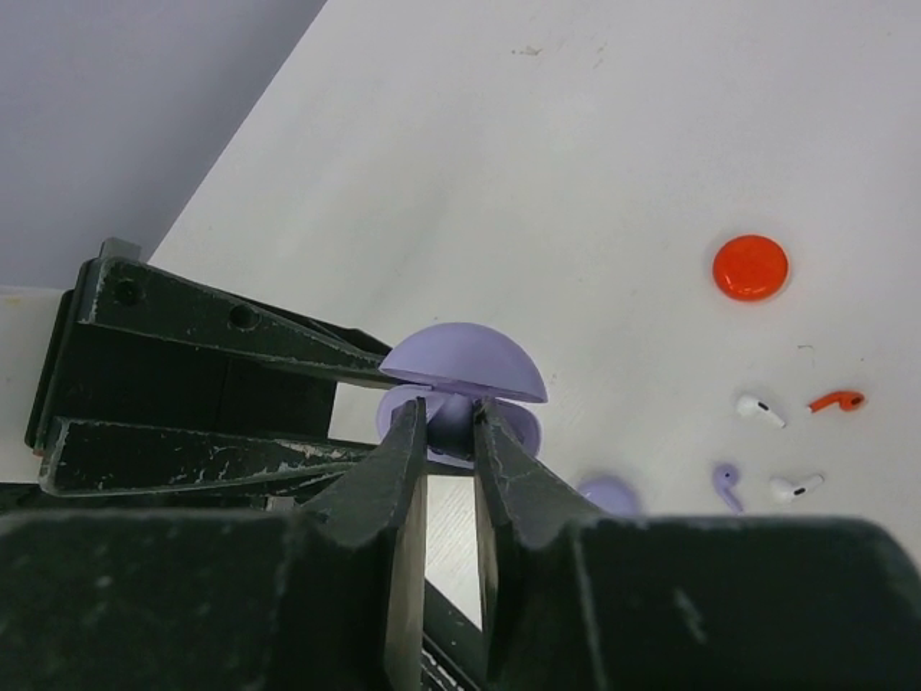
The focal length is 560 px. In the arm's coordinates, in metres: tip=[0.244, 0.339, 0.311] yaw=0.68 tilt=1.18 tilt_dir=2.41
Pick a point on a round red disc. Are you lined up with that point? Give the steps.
Round red disc: at (750, 265)
Where the gripper would land if lowered vertically: (462, 414)
Gap right in the image ≈ 0.120 m
Gap up in the image ≈ 0.139 m
Image right, in the arm's axes = (cos(yaw), sin(yaw)) = (cos(0.68), sin(0.68)) = (0.778, 0.629)
Image up, in the arm's axes = (-sin(yaw), cos(yaw)) = (-0.629, 0.778)
Move = gap right × image right + gap up × image up = 0.120 × (0.778, 0.629) + 0.139 × (-0.629, 0.778) = (0.006, 0.184) m
Target = tip + move = (0.244, 0.339) + (0.006, 0.184) = (0.250, 0.523) m
Distance to move = √(0.006² + 0.184²) = 0.184 m
Lined up (within 0.02 m)? 0.184 ≥ 0.02, so no
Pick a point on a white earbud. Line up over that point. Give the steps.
White earbud: at (750, 406)
Where the gripper would land if lowered vertically: (462, 414)
Gap right in the image ≈ 0.109 m
Gap up in the image ≈ 0.039 m
Image right, in the arm's axes = (cos(yaw), sin(yaw)) = (cos(0.68), sin(0.68)) = (0.778, 0.629)
Image up, in the arm's axes = (-sin(yaw), cos(yaw)) = (-0.629, 0.778)
Move = gap right × image right + gap up × image up = 0.109 × (0.778, 0.629) + 0.039 × (-0.629, 0.778) = (0.060, 0.099) m
Target = tip + move = (0.244, 0.339) + (0.060, 0.099) = (0.304, 0.438) m
Distance to move = √(0.060² + 0.099²) = 0.116 m
Lined up before the move (within 0.02 m)? 0.116 ≥ 0.02, so no
